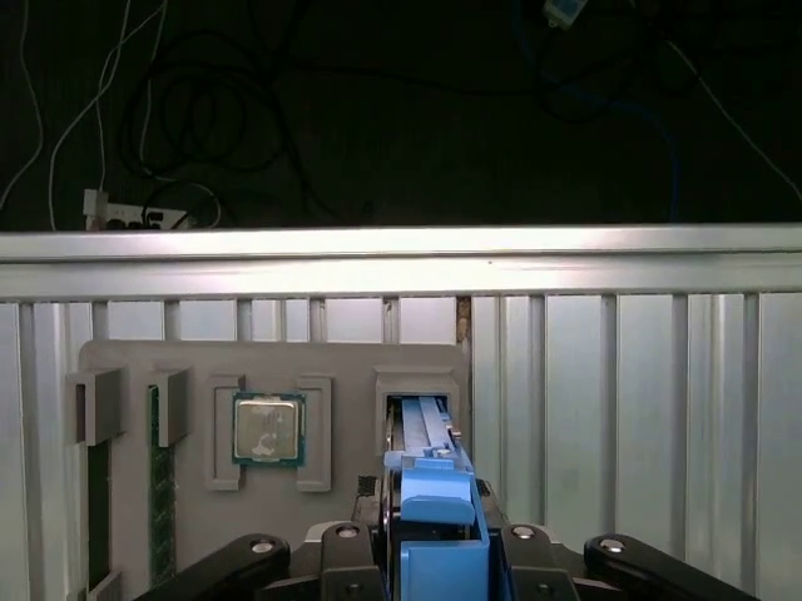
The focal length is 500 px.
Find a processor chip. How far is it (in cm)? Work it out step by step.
Pixel: (268, 420)
Endpoints: (267, 463), (269, 394)
Size in pixels = √((269 - 267)² + (463 - 394)²) = 69 px
Physical size ≈ 3.6 cm
Depth = focal length · physical size / size in pixels = 500 · 3.6 / 69 = 26.1 cm
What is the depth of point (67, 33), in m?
1.087
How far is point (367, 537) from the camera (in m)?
0.105
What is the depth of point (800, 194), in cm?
111.2
